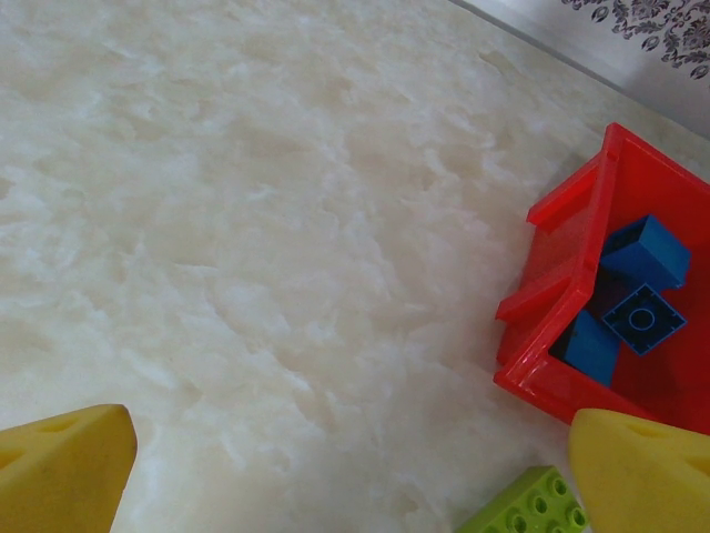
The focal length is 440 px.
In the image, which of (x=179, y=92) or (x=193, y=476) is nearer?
(x=193, y=476)

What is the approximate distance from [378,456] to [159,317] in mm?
134

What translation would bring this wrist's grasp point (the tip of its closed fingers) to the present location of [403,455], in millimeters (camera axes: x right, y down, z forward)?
(28, 63, 135)

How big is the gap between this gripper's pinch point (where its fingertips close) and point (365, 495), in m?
0.14

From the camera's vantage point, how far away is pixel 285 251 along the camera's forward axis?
260 mm

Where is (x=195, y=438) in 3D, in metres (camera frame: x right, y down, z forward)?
(-0.071, 0.079, 0.204)

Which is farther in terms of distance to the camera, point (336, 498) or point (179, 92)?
point (179, 92)

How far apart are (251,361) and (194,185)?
11.1cm

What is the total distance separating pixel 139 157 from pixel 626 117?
453 millimetres

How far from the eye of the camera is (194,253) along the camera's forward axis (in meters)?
0.24

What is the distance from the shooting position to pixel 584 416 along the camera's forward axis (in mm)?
90

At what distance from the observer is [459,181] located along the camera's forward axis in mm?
327

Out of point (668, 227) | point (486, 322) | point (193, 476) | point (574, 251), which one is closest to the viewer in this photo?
point (193, 476)

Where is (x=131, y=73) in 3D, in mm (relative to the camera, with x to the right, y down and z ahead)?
(-141, -127, 281)

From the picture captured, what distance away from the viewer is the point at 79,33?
28.2 centimetres

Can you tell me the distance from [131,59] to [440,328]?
0.874ft

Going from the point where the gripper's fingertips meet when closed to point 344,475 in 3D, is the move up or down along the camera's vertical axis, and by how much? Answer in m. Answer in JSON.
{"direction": "down", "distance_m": 0.068}

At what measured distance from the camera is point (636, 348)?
25.9 centimetres

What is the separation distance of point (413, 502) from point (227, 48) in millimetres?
319

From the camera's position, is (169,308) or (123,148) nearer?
(169,308)

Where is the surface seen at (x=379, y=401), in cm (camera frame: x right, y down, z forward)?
(1.8, 7.1, 23.8)

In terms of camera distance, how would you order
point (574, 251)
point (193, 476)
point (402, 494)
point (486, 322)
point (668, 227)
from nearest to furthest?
point (193, 476)
point (402, 494)
point (574, 251)
point (486, 322)
point (668, 227)

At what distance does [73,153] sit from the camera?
246mm

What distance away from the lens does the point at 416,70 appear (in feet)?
1.21

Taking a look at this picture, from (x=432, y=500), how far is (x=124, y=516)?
144mm

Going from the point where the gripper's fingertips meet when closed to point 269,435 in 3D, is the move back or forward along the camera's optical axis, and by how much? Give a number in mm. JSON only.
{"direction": "forward", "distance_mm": 120}

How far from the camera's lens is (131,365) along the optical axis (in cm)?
20.9
